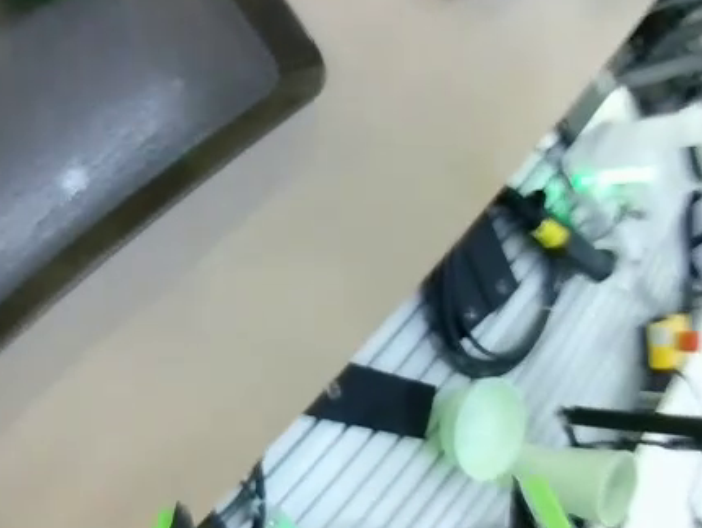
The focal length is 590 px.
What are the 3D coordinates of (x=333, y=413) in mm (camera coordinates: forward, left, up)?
(596, 17, -153)

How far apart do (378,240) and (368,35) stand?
17.4cm

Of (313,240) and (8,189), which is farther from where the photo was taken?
(313,240)

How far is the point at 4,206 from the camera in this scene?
0.889 ft

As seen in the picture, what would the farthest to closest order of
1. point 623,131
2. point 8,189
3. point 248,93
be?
point 623,131, point 248,93, point 8,189

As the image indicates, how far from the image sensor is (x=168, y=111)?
0.340 m

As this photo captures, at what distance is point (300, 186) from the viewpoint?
42.0cm

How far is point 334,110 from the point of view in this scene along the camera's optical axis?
44.4 centimetres

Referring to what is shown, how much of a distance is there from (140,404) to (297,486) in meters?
0.300

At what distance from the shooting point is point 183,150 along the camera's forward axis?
1.137 ft

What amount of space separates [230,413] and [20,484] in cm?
14.4

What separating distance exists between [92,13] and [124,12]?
21 millimetres

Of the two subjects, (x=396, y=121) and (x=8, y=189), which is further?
(x=396, y=121)

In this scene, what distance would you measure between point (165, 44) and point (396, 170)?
221 mm

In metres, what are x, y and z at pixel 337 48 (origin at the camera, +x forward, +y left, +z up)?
(0.449, 0.008, 0.171)

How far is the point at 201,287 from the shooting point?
363 millimetres

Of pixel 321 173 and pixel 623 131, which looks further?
pixel 623 131

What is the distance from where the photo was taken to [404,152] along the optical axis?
497 millimetres

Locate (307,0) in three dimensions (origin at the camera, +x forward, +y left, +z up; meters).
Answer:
(0.428, 0.031, 0.204)

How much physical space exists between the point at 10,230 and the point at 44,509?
0.159 meters

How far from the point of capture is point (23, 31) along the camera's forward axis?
0.280m

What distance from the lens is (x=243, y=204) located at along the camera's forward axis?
386 millimetres

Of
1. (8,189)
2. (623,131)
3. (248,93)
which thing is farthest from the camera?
(623,131)
